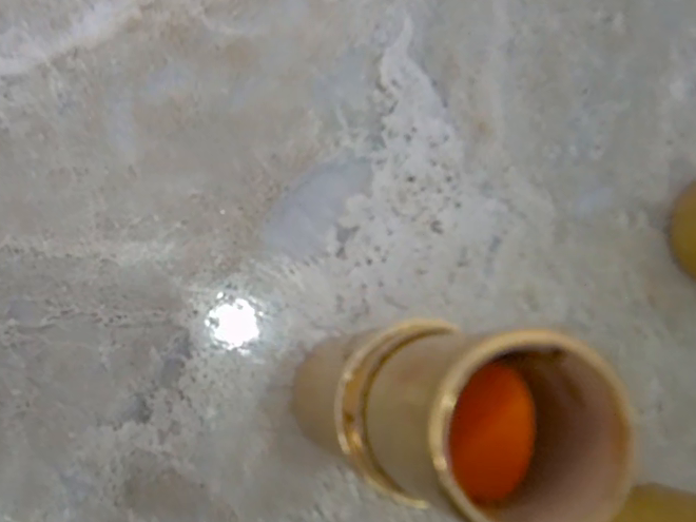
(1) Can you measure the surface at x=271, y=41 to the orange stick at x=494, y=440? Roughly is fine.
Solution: about 3 inches
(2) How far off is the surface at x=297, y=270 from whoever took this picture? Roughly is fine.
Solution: about 5 inches
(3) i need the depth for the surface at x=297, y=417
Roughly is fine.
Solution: about 4 inches
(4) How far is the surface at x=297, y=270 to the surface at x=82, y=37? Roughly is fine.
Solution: about 2 inches
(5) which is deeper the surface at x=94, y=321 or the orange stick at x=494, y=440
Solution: the surface at x=94, y=321
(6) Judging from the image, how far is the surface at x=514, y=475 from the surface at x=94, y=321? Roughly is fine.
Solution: about 3 inches
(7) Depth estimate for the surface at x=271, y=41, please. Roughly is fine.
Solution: about 5 inches
